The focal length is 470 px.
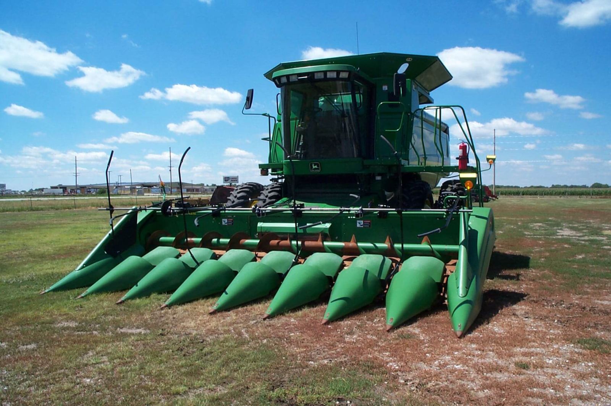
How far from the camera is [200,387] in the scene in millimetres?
3230

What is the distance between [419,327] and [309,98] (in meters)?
4.27

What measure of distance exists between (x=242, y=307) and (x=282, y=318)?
0.60 meters

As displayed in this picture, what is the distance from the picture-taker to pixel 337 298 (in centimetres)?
477

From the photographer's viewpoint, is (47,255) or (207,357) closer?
(207,357)

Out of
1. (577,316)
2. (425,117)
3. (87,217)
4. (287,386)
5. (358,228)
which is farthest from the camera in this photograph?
(87,217)

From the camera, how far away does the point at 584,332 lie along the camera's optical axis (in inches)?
168

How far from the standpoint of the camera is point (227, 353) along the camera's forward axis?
12.6 feet

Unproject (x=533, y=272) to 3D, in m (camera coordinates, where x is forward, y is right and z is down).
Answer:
(7.29, 3.52, 1.06)

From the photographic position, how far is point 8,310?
17.3 ft

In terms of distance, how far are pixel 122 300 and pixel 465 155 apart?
189 inches

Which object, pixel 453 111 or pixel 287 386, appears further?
pixel 453 111

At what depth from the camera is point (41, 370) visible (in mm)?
3561

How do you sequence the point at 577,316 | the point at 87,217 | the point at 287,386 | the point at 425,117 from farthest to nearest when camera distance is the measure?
the point at 87,217
the point at 425,117
the point at 577,316
the point at 287,386

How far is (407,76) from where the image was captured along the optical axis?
827 cm

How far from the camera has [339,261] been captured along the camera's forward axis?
17.9 ft

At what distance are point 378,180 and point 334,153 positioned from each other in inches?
32.3

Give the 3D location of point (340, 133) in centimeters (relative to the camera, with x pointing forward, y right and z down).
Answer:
(738, 55, -108)

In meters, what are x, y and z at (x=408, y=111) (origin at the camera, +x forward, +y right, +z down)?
(7.79, 1.70, -1.50)

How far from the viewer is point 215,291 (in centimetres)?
556

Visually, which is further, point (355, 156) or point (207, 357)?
point (355, 156)

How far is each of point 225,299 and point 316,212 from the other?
6.49 feet

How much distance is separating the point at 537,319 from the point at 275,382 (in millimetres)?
2840
